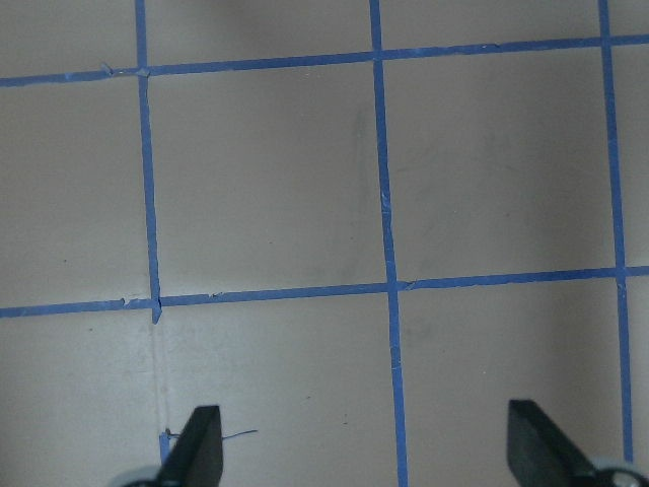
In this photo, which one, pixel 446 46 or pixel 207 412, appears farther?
pixel 446 46

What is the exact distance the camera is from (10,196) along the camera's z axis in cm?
49.0

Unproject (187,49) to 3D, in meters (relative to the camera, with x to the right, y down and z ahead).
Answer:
(-0.144, -0.201, 0.487)

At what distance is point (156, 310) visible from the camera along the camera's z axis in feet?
1.609

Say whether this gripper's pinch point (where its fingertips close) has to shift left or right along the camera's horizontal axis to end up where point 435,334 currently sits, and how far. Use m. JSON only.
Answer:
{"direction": "right", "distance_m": 0.101}

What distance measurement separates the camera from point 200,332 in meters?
0.491

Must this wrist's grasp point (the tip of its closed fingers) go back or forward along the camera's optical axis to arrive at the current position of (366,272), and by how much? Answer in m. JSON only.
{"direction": "forward", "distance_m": 0.329}

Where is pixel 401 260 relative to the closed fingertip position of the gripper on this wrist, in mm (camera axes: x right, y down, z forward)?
(65, -40, 329)

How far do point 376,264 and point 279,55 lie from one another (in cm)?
23.8

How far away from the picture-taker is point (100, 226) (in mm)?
490

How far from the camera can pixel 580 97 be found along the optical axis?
48.6cm

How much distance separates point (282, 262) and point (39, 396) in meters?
0.293

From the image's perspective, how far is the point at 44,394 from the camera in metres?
0.493

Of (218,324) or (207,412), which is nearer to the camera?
(207,412)

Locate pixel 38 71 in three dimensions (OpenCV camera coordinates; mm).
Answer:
(-300, -179, 487)

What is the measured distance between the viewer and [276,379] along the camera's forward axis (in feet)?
1.613

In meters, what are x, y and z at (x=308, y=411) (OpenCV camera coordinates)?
(-0.019, 0.175, 0.492)

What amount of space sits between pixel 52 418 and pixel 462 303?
44.7 centimetres

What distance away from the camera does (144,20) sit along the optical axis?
1.597ft

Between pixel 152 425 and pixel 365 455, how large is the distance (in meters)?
0.225

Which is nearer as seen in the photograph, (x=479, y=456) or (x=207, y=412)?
(x=207, y=412)

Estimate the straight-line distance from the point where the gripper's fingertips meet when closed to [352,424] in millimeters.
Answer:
357

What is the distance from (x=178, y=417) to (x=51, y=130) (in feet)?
1.073

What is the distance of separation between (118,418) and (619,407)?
524mm

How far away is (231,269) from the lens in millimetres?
490
